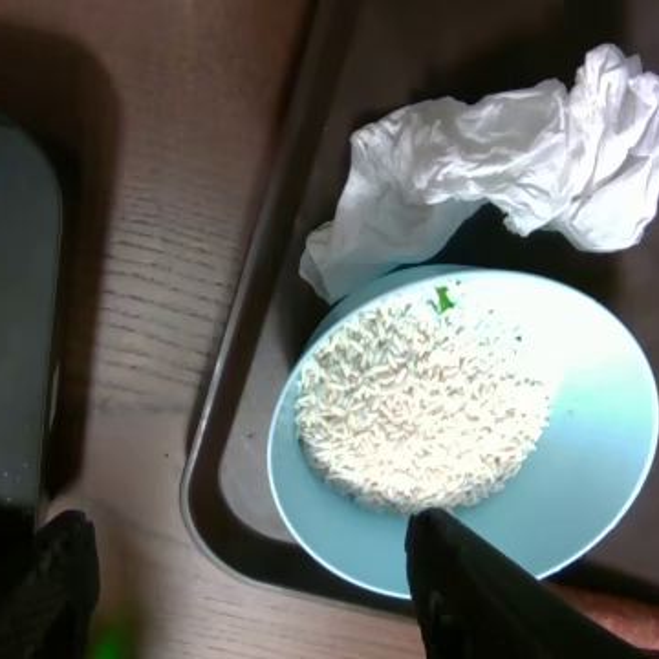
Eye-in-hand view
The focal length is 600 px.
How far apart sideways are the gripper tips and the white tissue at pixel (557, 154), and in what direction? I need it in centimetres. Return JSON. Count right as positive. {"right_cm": 8.5}
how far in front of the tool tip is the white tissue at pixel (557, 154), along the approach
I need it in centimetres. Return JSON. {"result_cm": 9.4}
